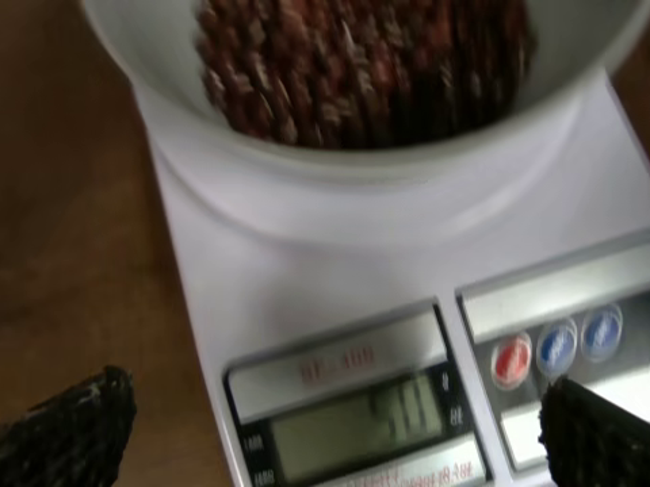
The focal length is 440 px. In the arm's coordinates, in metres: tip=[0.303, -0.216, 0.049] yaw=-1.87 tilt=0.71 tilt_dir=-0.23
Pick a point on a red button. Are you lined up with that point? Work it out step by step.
Red button: pixel (512, 353)
Going straight down, the gripper lands at: (349, 388)
Offset right in the picture ≈ 0.050 m
Offset up in the picture ≈ 0.010 m
Picture right, in the arm's axes = (cos(yaw), sin(yaw)) = (cos(-1.87), sin(-1.87)) = (-0.295, -0.956)
Picture up, in the arm's axes = (-sin(yaw), cos(yaw)) = (0.956, -0.295)
Move = offset right · picture right + offset up · picture up = 0.050 · (-0.295, -0.956) + 0.010 · (0.956, -0.295) = (-0.005, -0.051) m
Goal = tip + move = (0.303, -0.216) + (-0.005, -0.051) = (0.298, -0.267) m
Length of the move = √((-0.005)² + (-0.051)²) = 0.051 m
Lined up (within 0.02 m)? 0.051 ≥ 0.02, so no
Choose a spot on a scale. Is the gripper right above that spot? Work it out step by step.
Scale: pixel (394, 319)
Going straight down, the gripper lands at: (349, 388)
Offset right in the picture ≈ 0.014 m
Offset up in the picture ≈ 0.020 m
Picture right, in the arm's axes = (cos(yaw), sin(yaw)) = (cos(-1.87), sin(-1.87)) = (-0.295, -0.956)
Picture up, in the arm's axes = (-sin(yaw), cos(yaw)) = (0.956, -0.295)
Move = offset right · picture right + offset up · picture up = 0.014 · (-0.295, -0.956) + 0.020 · (0.956, -0.295) = (0.015, -0.019) m
Goal = tip + move = (0.303, -0.216) + (0.015, -0.019) = (0.318, -0.235) m
Length of the move = √(0.015² + (-0.019)²) = 0.024 m
Lined up (within 0.02 m)? 0.024 ≥ 0.02, so no
